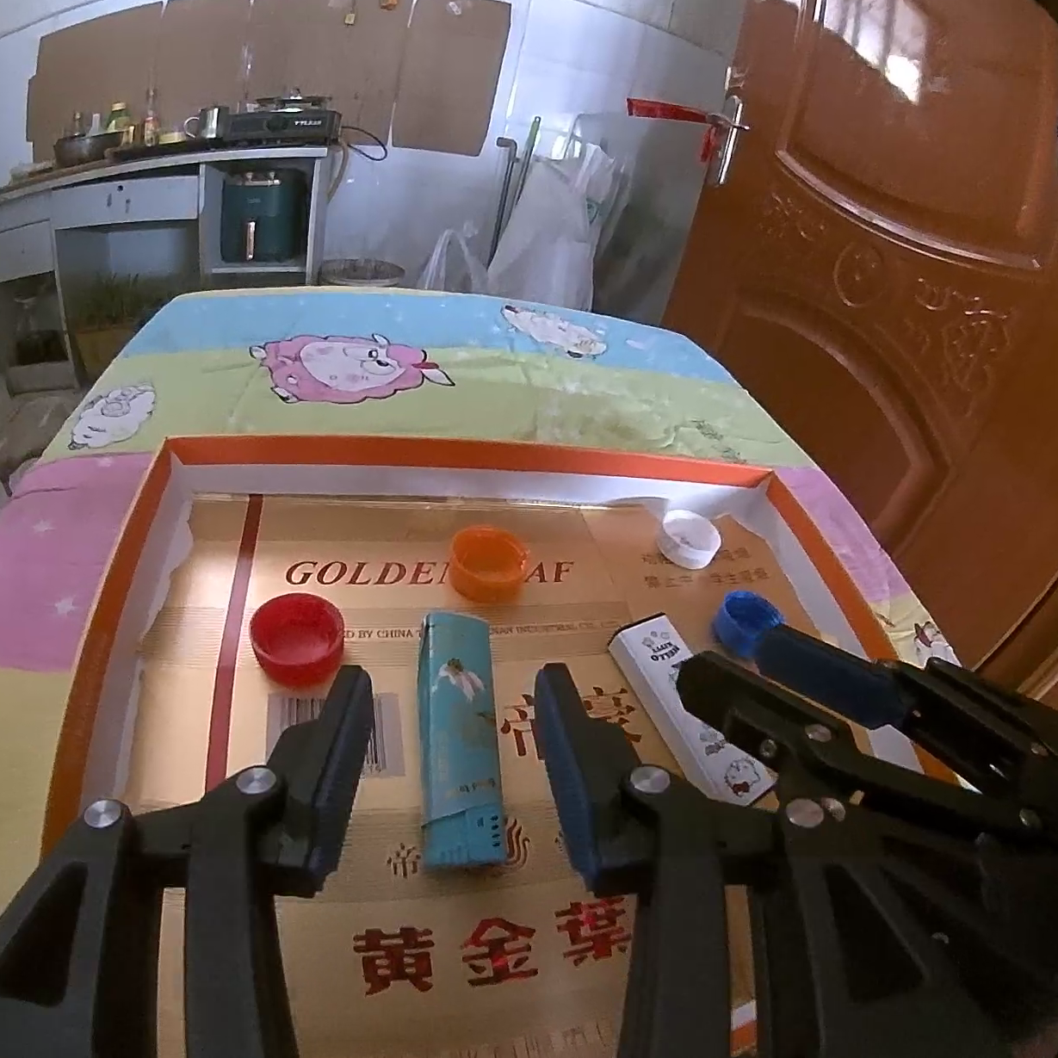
<question>Answer farther or closer: relative to the camera, which way must the teal lighter move to reach the tray at pixel (x=462, y=452)?</question>
<answer>farther</answer>
<question>Ignoring left and right, is the teal lighter up or down from the tray at pixel (x=462, y=452) in the picture?</question>
<answer>down</answer>
<question>Is the teal lighter narrow enough for fingers limited to a 0.9 cm opening?</question>
<answer>no</answer>
